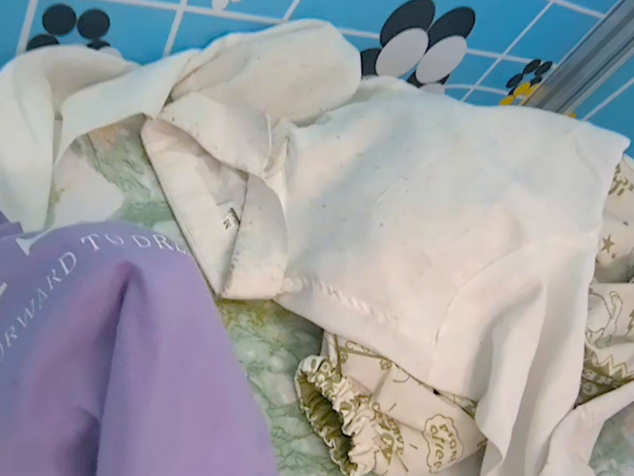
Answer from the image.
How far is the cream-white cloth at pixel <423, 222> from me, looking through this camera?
~17.2in.

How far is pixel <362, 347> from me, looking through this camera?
~16.3in.

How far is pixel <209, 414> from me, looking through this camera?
~9.6in.

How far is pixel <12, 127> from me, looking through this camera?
~14.6in.

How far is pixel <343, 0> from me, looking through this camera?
~21.7in.

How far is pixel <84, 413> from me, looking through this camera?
~8.6in.

